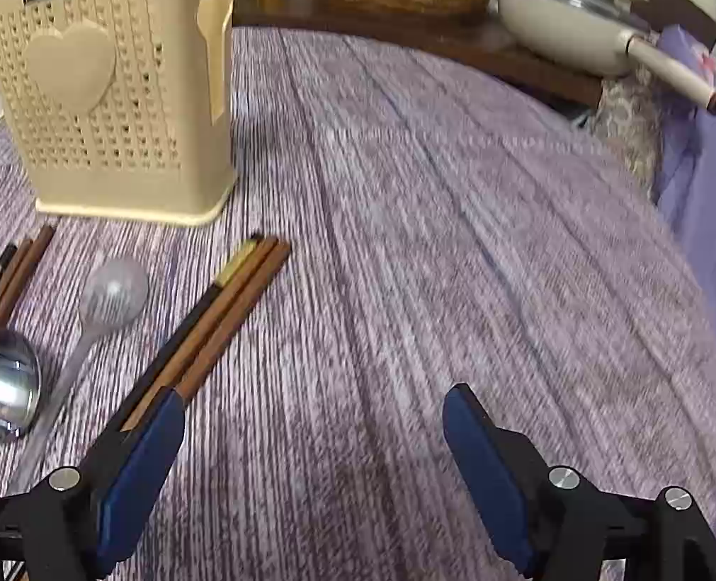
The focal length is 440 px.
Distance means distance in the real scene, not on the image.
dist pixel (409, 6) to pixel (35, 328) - 28.1 in.
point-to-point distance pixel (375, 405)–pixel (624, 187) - 12.0 in.
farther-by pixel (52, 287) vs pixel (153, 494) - 3.9 in.
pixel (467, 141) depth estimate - 13.0 in.
